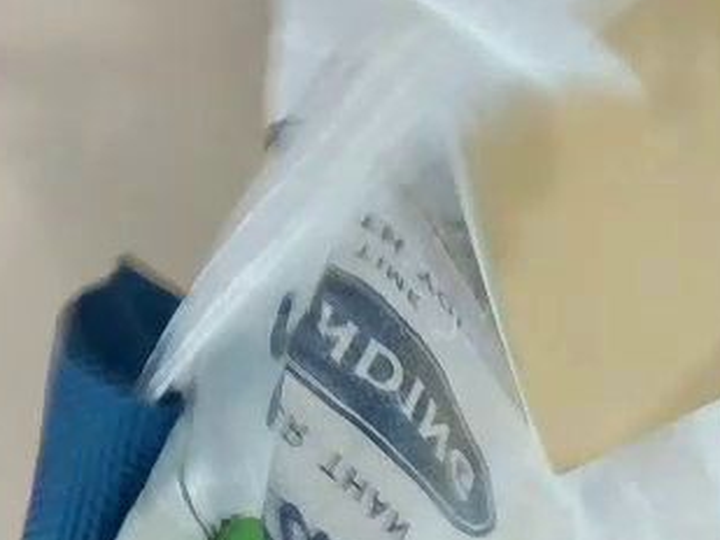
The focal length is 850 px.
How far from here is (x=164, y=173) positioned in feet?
1.094

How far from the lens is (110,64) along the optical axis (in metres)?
0.321

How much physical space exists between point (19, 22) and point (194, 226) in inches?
4.40

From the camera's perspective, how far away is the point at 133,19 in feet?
1.046

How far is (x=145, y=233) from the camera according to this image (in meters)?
0.337

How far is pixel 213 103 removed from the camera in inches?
13.00

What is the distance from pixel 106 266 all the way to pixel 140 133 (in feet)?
0.188

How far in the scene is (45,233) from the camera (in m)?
0.332

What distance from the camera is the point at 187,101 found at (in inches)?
12.93

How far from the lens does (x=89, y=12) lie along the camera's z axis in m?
0.316

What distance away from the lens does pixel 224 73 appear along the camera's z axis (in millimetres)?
328

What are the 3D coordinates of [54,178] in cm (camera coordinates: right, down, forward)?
(-12.4, -3.9, 32.8)

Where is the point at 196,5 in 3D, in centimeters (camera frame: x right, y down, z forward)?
(-6.3, -10.6, 32.1)

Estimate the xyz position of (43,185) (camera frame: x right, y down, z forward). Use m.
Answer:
(-0.129, -0.036, 0.328)
